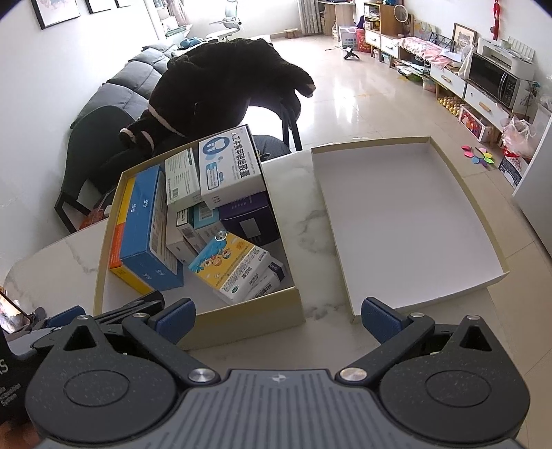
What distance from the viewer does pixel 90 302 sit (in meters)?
0.389

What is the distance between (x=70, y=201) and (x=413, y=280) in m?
1.284

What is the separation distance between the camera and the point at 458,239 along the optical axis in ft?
1.090

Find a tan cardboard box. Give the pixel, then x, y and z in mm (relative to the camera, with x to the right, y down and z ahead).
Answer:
[242,314], at (-36, 74, 247)

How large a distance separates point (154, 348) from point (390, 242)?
0.358 metres

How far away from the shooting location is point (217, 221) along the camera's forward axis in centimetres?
34.0

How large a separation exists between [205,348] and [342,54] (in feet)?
12.087

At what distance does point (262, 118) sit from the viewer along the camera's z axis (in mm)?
1978

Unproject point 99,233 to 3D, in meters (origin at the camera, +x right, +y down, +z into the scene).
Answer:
(-0.404, -0.014, 0.484)

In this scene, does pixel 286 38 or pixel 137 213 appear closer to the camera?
pixel 137 213

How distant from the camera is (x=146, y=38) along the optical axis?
2.068 meters

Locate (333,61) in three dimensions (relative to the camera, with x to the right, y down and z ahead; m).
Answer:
(0.682, -2.231, 2.613)

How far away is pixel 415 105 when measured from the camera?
73.19 inches

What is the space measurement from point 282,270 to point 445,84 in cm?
238.5

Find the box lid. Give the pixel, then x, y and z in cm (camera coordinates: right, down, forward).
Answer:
(407,221), at (20.3, -2.9, 37.0)

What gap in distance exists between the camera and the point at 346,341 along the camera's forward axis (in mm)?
299

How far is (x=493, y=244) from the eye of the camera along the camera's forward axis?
11.66 inches

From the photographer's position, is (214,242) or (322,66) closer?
(214,242)

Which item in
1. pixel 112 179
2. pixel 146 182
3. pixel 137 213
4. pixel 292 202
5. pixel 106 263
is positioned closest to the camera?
pixel 106 263

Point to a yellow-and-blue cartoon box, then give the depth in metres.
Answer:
(228, 264), 0.295 metres
